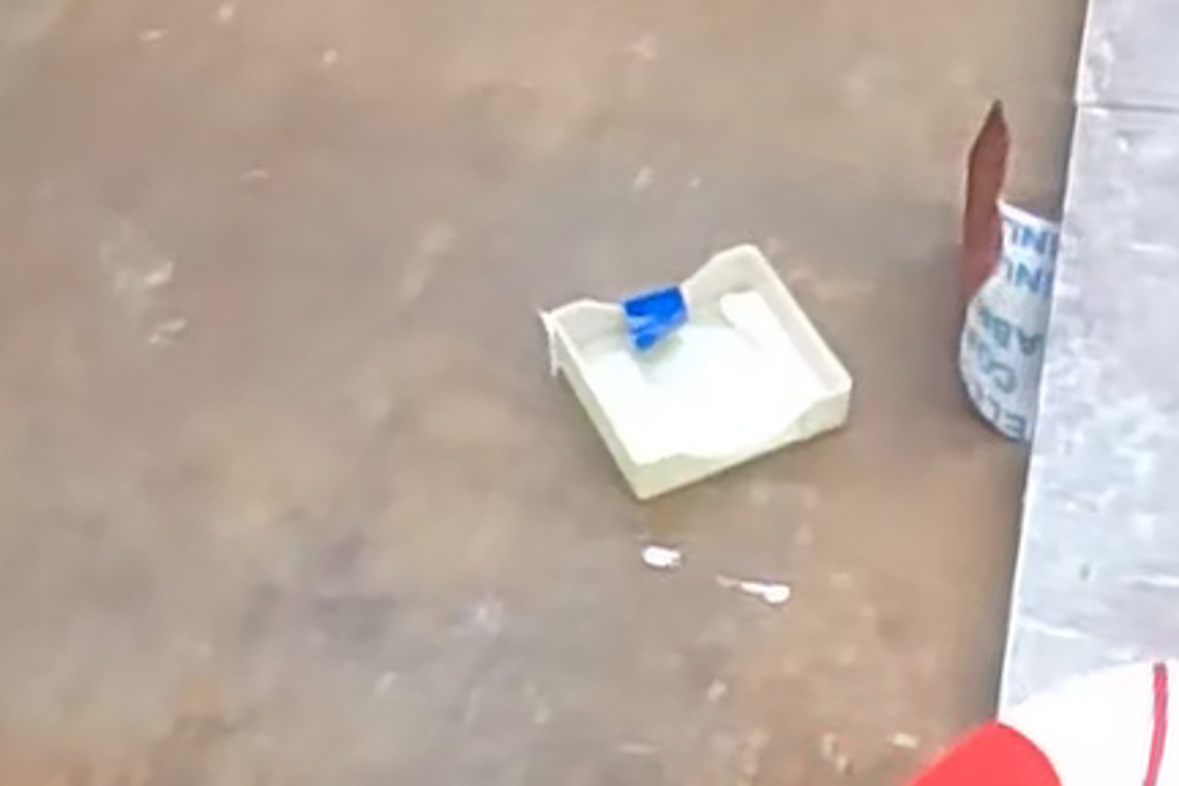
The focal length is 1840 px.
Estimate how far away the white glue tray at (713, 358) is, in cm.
58.9
